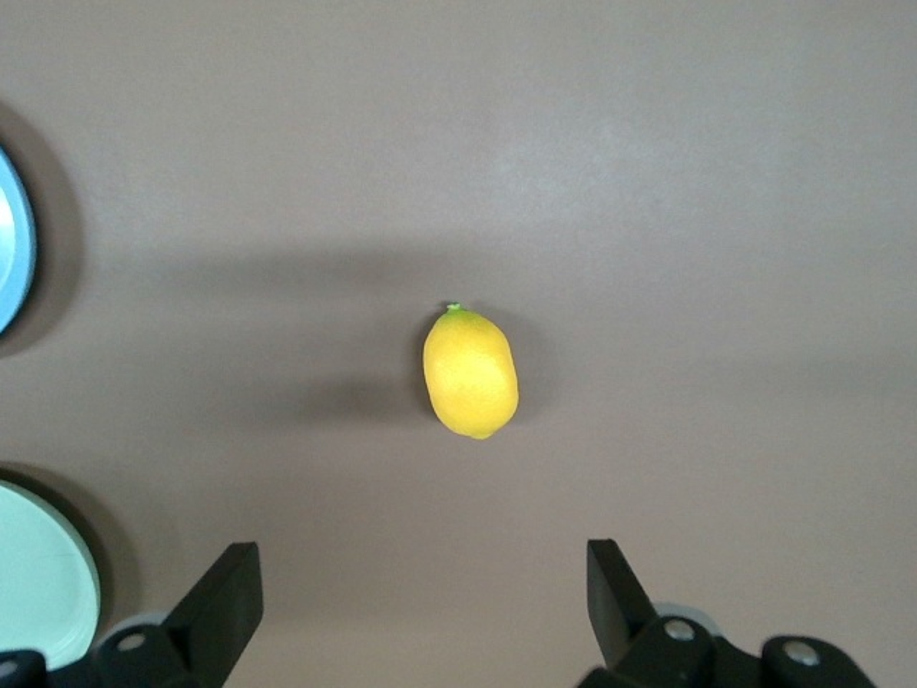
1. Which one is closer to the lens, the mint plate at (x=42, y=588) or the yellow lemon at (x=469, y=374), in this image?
the yellow lemon
